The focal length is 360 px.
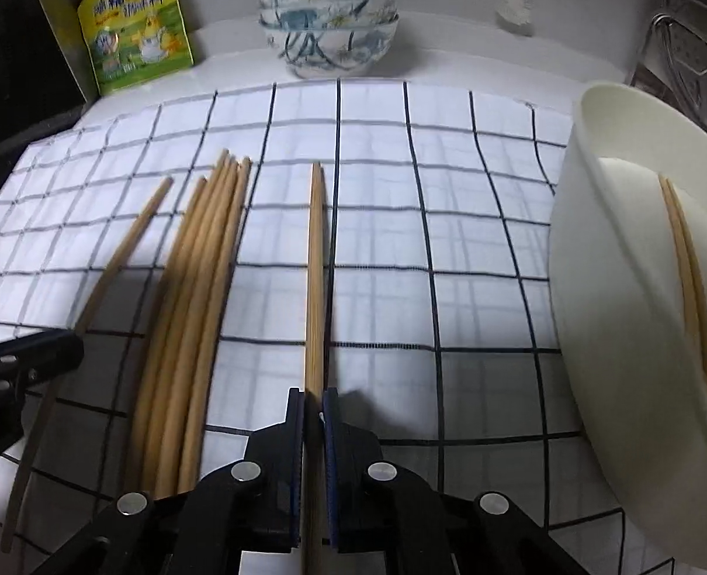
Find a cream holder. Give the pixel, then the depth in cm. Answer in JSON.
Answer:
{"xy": [618, 282], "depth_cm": 8.6}

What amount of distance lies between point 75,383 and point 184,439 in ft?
0.23

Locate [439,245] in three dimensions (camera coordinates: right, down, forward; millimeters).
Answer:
(43, -21, 174)

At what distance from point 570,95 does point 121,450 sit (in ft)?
1.59

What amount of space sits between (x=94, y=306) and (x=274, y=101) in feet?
0.59

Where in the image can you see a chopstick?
(688, 282)

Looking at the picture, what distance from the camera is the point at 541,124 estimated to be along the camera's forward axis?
0.711 feet

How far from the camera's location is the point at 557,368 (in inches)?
5.55

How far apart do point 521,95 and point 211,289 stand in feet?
1.07

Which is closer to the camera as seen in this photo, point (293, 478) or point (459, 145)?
point (293, 478)

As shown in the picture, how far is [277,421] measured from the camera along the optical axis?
0.13 metres

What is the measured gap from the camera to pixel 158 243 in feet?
0.57

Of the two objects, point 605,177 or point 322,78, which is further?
point 322,78

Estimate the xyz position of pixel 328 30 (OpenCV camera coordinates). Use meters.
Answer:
(-0.012, -0.187, 0.211)

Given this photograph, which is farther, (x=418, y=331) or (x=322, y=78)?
(x=322, y=78)

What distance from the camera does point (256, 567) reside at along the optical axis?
96mm

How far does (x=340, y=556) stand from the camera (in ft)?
0.33

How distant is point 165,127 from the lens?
8.85 inches

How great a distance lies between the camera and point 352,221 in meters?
0.18
